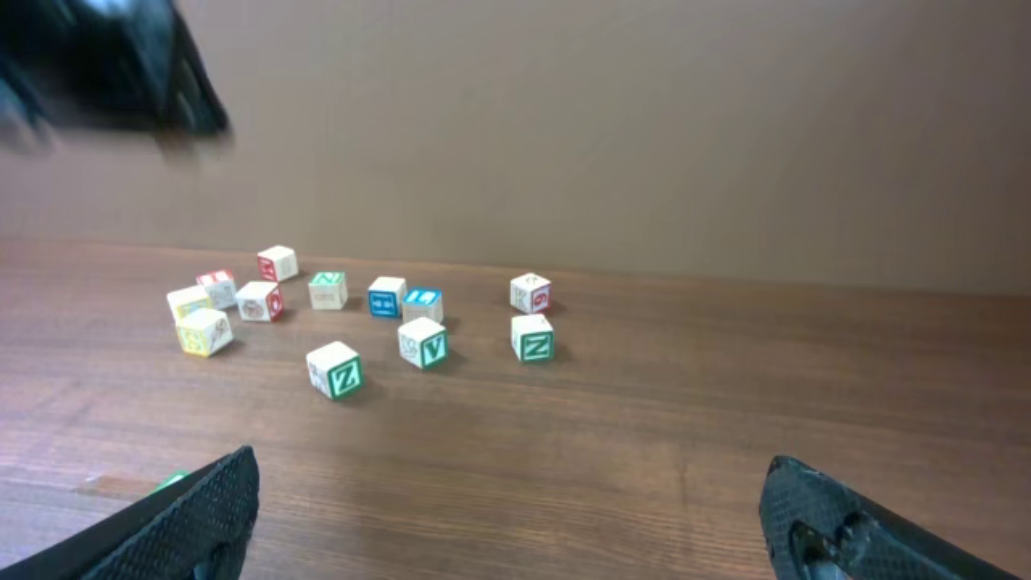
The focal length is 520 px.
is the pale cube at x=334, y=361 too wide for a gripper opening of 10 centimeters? No.
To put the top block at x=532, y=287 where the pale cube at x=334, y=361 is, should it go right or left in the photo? Left.
